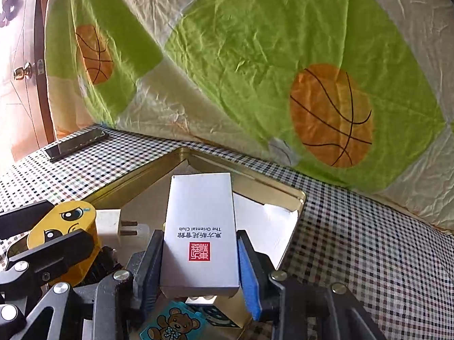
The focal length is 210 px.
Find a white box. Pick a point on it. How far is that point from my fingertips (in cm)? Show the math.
Where the fingertips would meet: at (200, 239), depth ≈ 12.9 cm
White box: at (201, 236), depth ≈ 10.8 cm
Forward = object depth - fingertip depth = 10.8 - 12.9 = -2.1 cm
Right of the fingertips ≈ 0.0 cm
Down from the fingertips ≈ -0.7 cm
Total distance = sqrt(forward^2 + right^2 + down^2) = sqrt((-2.1)^2 + 0.0^2 + (-0.7)^2) = 2.2 cm
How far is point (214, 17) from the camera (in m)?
0.253
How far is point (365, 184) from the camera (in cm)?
28.0
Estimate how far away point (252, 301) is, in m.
0.072
